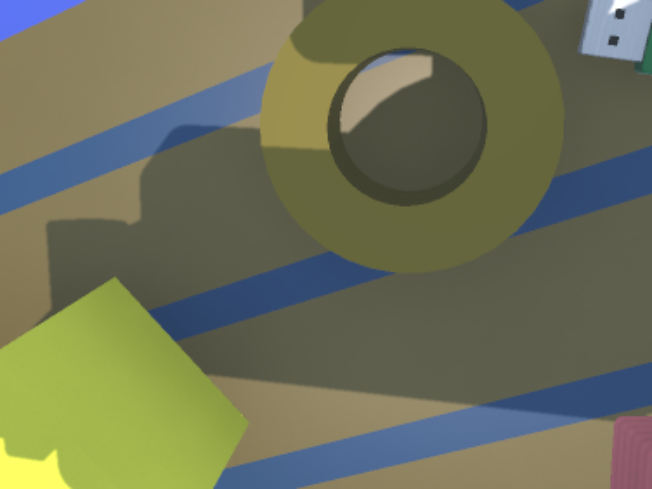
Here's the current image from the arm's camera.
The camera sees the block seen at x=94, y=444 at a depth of 13.9 cm.
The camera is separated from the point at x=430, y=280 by 17.0 cm.
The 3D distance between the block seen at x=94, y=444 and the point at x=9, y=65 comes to 9.8 cm.
